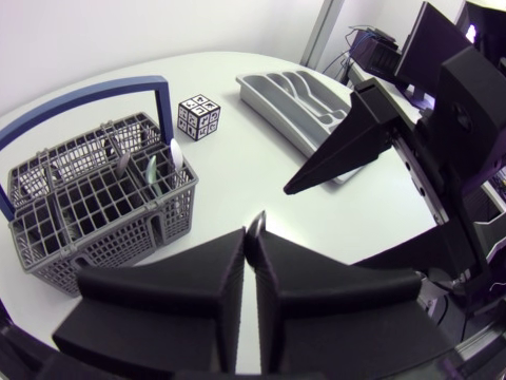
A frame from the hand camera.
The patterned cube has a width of 8.9 centimetres.
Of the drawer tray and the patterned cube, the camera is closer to the patterned cube.
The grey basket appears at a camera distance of 20.8 centimetres.
